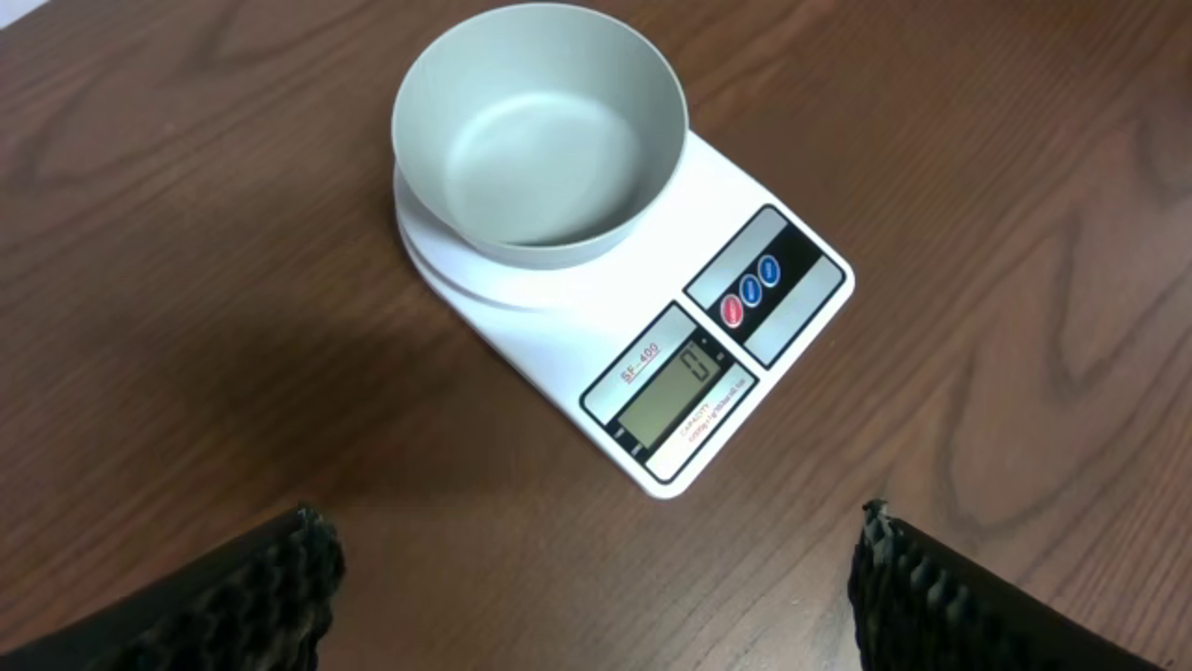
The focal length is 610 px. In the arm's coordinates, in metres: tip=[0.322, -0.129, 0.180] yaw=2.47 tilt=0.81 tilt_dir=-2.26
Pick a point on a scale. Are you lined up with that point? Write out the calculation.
Scale: pixel (656, 334)
Spot straight below the gripper: (590, 558)
Error right in the picture: about 0.029 m
Error up in the picture: about 0.098 m
Picture right, in the arm's axes = (cos(yaw), sin(yaw)) = (cos(2.47), sin(2.47)) = (-0.783, 0.622)
Picture up, in the arm's axes = (-sin(yaw), cos(yaw)) = (-0.622, -0.783)
Move = error right * picture right + error up * picture up = 0.029 * (-0.783, 0.622) + 0.098 * (-0.622, -0.783) = (-0.084, -0.059) m
New position = tip + move = (0.322, -0.129) + (-0.084, -0.059) = (0.238, -0.188) m
Distance to move = sqrt((-0.084)^2 + (-0.059)^2) = 0.103 m
Lined up (within 0.02 m)? 0.103 >= 0.02, so no
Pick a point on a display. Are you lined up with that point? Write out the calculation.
Display: pixel (690, 373)
Spot straight below the gripper: (590, 558)
Error right in the picture: about 0.045 m
Error up in the picture: about 0.080 m
Picture right, in the arm's axes = (cos(yaw), sin(yaw)) = (cos(2.47), sin(2.47)) = (-0.783, 0.622)
Picture up, in the arm's axes = (-sin(yaw), cos(yaw)) = (-0.622, -0.783)
Move = error right * picture right + error up * picture up = 0.045 * (-0.783, 0.622) + 0.080 * (-0.622, -0.783) = (-0.085, -0.035) m
New position = tip + move = (0.322, -0.129) + (-0.085, -0.035) = (0.237, -0.164) m
Distance to move = sqrt((-0.085)^2 + (-0.035)^2) = 0.092 m
Lined up (within 0.02 m)? 0.092 >= 0.02, so no
